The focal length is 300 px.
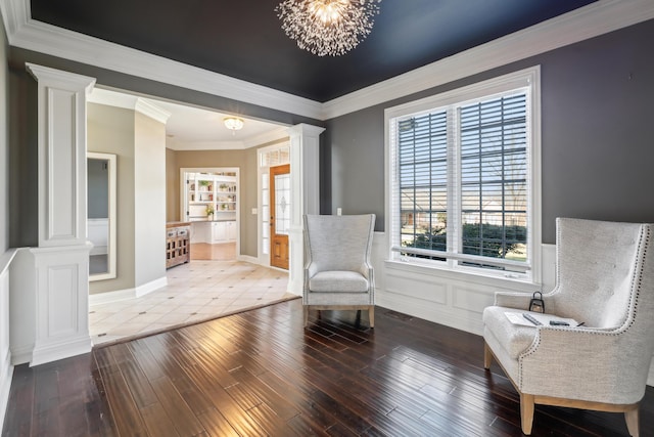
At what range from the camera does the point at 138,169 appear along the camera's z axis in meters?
4.48

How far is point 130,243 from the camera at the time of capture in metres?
4.42

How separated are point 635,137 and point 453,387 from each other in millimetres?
2255

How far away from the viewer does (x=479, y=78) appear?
9.96 feet

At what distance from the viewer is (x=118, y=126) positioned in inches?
167

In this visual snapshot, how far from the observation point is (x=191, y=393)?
2070mm

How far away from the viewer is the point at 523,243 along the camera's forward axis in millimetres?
2832

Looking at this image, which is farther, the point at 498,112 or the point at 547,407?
the point at 498,112

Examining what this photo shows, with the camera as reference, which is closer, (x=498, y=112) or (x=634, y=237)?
(x=634, y=237)

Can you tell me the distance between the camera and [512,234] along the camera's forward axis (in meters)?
2.90

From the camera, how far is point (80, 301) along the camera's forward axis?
105 inches

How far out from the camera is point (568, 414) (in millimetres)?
1870

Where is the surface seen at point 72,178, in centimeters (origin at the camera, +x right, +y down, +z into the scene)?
(-222, -35, 263)

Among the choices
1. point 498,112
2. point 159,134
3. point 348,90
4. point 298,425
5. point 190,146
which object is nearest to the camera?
point 298,425

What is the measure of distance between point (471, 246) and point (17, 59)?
14.5 ft

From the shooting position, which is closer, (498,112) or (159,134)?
(498,112)

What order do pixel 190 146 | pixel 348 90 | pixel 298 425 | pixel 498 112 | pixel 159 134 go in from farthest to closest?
pixel 190 146 → pixel 159 134 → pixel 348 90 → pixel 498 112 → pixel 298 425

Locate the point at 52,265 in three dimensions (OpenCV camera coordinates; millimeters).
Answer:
(-2309, 396, 2549)

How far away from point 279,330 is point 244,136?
16.2 ft

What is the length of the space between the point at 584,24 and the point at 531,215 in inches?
61.6

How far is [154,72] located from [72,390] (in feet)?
9.35

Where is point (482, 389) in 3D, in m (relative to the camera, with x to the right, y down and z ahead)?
(1.08, 1.19, 2.11)

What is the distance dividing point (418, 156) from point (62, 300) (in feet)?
12.4
